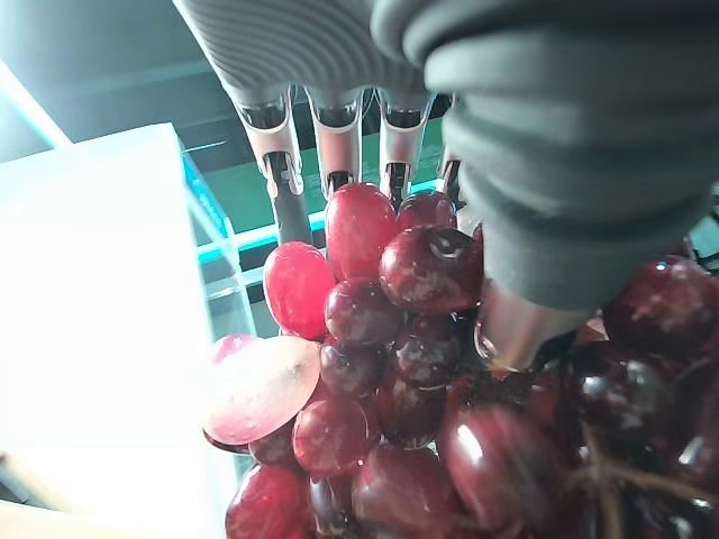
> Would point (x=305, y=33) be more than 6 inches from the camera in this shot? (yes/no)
no
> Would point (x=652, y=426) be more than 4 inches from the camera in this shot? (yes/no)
no
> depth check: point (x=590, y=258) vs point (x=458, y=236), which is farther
point (x=458, y=236)
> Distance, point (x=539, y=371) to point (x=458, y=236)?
~1.4 inches
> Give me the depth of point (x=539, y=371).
~3.2 inches
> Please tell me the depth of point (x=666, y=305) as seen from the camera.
~2.9 inches
